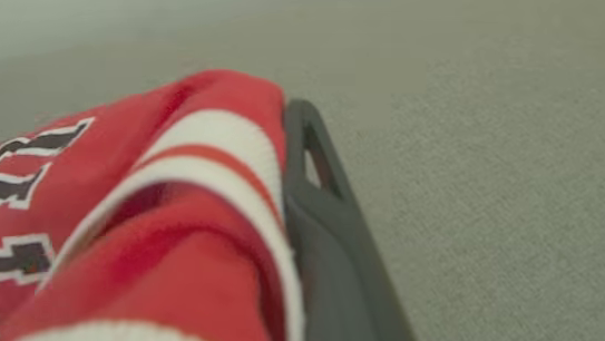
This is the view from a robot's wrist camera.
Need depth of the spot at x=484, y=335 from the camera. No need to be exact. Roughly 11 inches
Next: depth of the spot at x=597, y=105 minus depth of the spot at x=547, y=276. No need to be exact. Roughly 3 inches
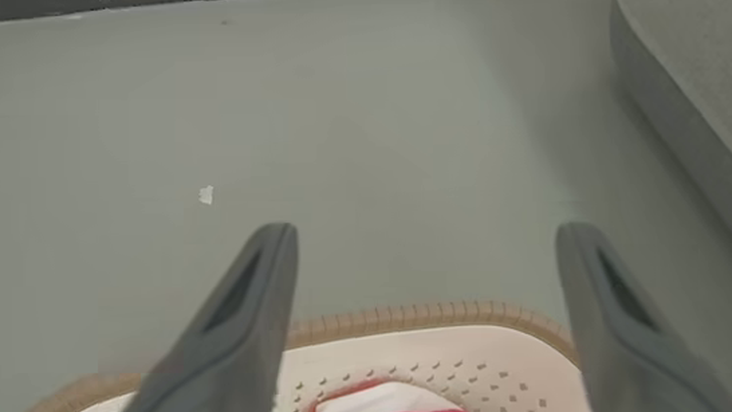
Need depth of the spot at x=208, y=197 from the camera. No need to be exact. Roughly 21 inches
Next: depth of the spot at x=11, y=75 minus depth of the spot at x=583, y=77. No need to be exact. Roughly -4 inches
